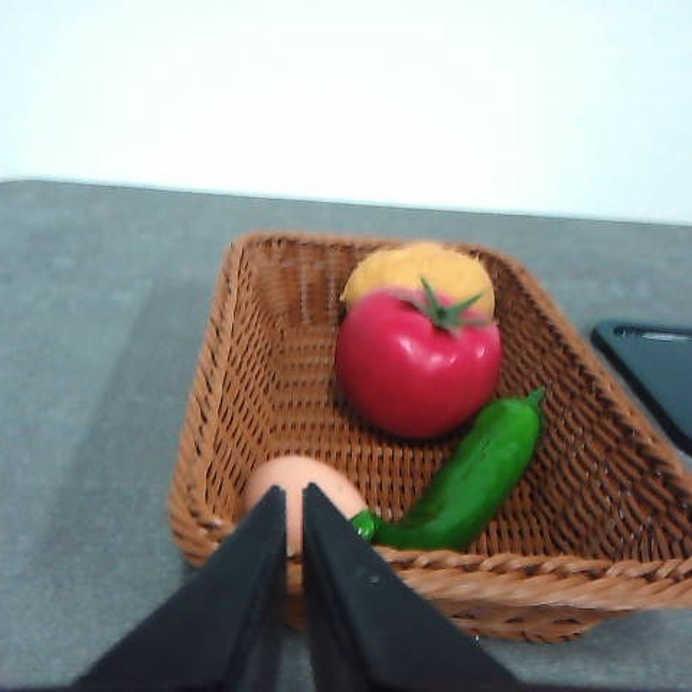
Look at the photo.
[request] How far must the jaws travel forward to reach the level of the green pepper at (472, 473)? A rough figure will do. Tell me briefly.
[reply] 14cm from the fingertips.
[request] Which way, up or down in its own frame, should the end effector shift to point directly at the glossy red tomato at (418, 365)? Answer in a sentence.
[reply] Shift down.
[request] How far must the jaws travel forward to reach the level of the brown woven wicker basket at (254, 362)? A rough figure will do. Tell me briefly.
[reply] 22cm from the fingertips.
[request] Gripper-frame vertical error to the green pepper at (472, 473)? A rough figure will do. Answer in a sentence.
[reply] It's 8cm down.
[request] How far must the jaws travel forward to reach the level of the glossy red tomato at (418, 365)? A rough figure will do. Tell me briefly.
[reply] 18cm from the fingertips.
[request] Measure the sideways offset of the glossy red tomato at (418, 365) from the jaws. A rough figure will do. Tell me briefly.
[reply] Maybe 6cm right.
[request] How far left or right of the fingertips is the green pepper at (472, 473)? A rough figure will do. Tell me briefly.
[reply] Looks like 8cm right.
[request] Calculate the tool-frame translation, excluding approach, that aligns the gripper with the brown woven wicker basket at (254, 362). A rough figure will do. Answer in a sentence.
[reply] It's 2cm left and 6cm down.
